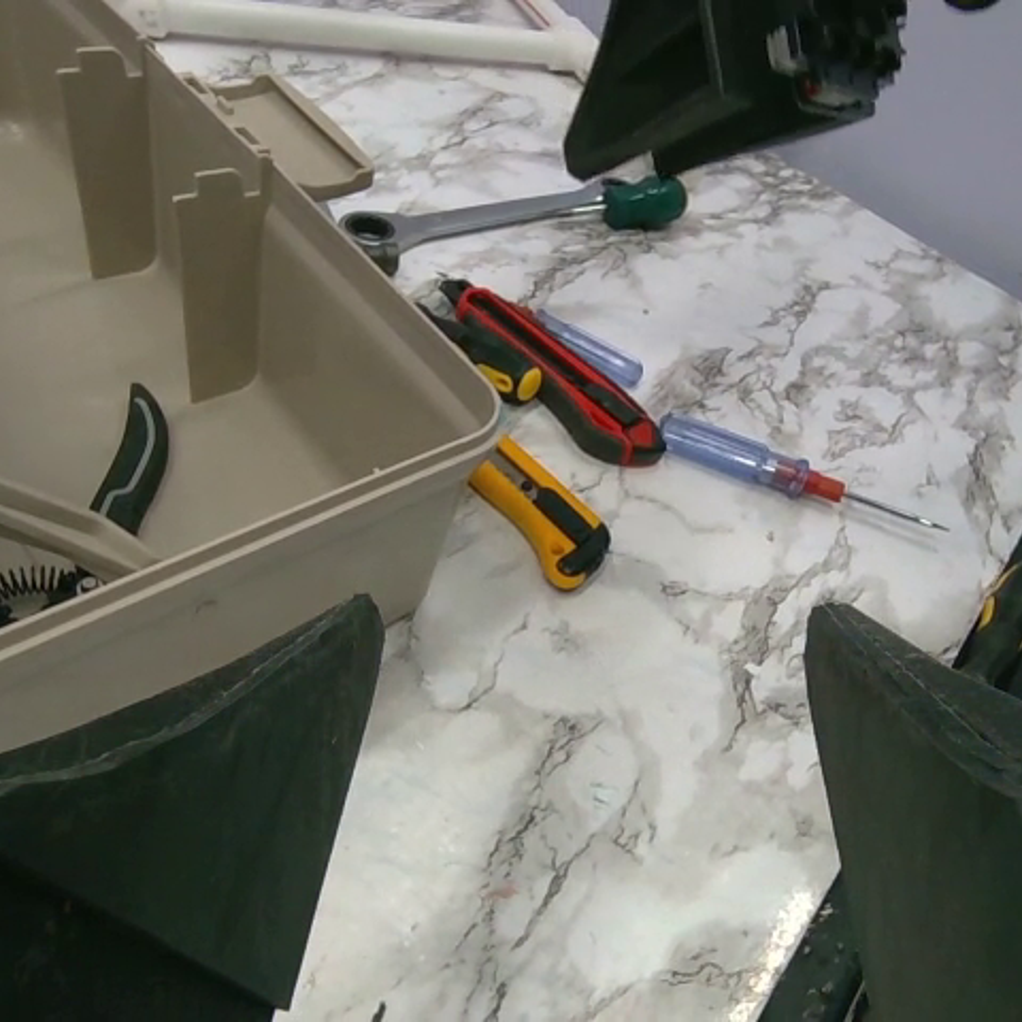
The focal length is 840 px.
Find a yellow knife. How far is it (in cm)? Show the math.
Position in the image: (541, 512)
Edges: (520, 533), (565, 488)
Apparent size = sqrt((565 - 520)**2 + (533 - 488)**2) = 64 px
Real size ~ 3.0 cm
Distance = focal length * real size / apparent size = 840 * 3.0 / 64 = 39.4 cm
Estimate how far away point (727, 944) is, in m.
0.287
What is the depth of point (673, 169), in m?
0.330
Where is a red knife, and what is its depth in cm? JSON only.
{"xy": [563, 380], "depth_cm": 43.4}
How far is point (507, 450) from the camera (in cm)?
39.3
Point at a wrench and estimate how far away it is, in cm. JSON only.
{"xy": [499, 213], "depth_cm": 54.7}
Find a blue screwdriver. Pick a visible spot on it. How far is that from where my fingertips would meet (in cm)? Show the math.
Where the fingertips would meet: pixel (595, 626), depth ~ 14.9 cm
Blue screwdriver: pixel (778, 458), depth ~ 44.6 cm
Ahead = object depth - fingertip depth = 44.6 - 14.9 = 29.7 cm
Right of the fingertips ~ 8.5 cm
Down from the fingertips ~ -5.2 cm
Straight-line distance = sqrt(ahead**2 + right**2 + down**2) = sqrt(29.7**2 + 8.5**2 + (-5.2)**2) = 31.3 cm
